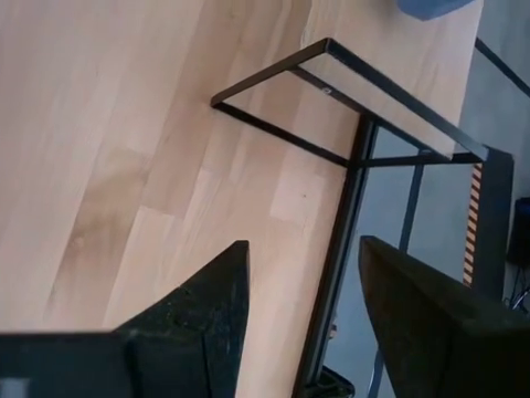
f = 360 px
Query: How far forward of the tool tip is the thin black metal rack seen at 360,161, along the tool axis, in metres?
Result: 0.354 m
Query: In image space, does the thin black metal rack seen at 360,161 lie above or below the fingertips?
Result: Above
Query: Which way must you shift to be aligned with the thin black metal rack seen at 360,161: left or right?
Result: Right
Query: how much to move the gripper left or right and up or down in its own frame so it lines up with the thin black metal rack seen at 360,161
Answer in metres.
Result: 0.110 m to the right, then 0.065 m down
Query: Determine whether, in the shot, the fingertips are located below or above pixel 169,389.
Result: Above
